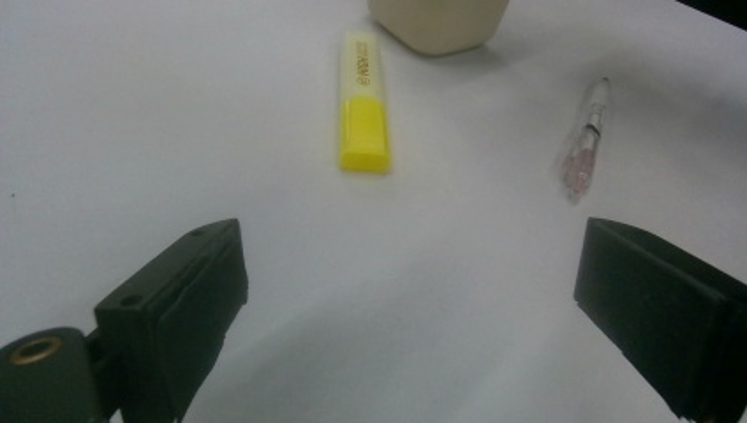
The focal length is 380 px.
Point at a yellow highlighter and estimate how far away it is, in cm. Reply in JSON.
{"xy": [363, 143], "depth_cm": 17.8}
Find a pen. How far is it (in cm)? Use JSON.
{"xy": [580, 161], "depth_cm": 20.7}
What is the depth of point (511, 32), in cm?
32.3
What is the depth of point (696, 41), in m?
0.392
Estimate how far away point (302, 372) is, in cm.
12.3
